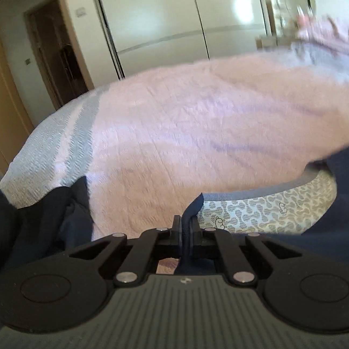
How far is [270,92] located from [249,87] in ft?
0.23

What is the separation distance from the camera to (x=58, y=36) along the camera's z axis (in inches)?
64.74

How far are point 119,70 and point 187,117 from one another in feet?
4.38

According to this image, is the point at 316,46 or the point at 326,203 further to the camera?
the point at 316,46

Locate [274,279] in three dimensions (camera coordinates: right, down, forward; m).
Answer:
(0.033, 0.036, 0.055)

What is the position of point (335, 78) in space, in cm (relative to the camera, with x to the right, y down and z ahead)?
(58.3, -34.9, 48.4)

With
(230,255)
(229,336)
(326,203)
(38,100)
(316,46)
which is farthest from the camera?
(38,100)

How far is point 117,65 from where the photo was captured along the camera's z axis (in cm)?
138.6

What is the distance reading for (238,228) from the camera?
0.537ft

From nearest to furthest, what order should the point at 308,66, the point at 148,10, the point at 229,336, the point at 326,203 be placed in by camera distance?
the point at 229,336 < the point at 326,203 < the point at 308,66 < the point at 148,10

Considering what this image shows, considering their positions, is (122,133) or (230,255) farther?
(122,133)

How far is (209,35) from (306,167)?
5.708ft

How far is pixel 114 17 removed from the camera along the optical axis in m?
1.17

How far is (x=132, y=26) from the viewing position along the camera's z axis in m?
1.25

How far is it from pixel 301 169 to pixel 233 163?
3.70 inches

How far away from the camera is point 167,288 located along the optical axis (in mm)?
57

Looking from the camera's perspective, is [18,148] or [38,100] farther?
[38,100]

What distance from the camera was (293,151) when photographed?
254 mm

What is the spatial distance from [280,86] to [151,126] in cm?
39.0

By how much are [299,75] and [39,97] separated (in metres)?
2.46

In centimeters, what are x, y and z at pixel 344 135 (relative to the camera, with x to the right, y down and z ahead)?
(29.9, -6.7, 25.2)

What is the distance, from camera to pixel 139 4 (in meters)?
1.15

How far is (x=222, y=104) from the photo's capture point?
421 millimetres
